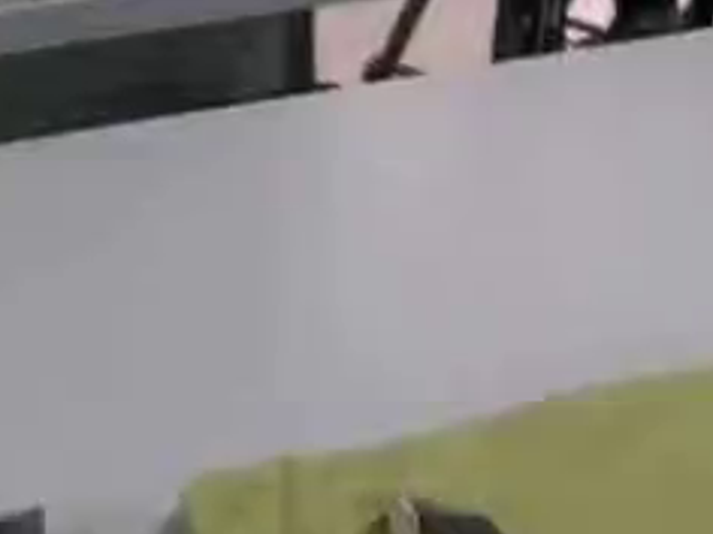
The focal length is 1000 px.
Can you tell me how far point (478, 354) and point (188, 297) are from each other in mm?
90

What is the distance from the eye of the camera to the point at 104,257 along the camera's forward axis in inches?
13.08

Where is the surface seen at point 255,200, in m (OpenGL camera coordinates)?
(-0.039, 0.025, -0.371)

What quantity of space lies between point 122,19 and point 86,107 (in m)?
0.382

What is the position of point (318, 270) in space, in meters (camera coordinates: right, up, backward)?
(-0.014, -0.001, -0.330)

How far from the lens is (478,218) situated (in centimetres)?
36.5

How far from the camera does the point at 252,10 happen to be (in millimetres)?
901

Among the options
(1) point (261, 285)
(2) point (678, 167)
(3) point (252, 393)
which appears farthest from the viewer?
(2) point (678, 167)

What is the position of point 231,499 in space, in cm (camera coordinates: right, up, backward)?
(-3.0, -5.5, -23.2)

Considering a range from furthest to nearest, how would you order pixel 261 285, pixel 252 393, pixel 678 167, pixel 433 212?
pixel 678 167, pixel 433 212, pixel 261 285, pixel 252 393

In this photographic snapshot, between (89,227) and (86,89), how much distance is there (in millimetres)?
911

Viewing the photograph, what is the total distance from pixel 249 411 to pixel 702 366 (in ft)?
0.408

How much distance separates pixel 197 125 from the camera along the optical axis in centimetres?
43.4

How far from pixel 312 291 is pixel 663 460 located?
113 millimetres

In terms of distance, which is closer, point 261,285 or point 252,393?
point 252,393

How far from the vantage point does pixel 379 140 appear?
0.421 meters

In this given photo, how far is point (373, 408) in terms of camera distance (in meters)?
0.269

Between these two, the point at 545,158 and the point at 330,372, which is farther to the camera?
the point at 545,158

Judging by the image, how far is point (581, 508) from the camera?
24.0cm

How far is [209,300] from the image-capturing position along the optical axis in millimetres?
310

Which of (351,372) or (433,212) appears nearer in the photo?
(351,372)

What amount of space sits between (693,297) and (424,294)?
7.9cm

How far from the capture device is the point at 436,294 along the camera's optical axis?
32.0cm
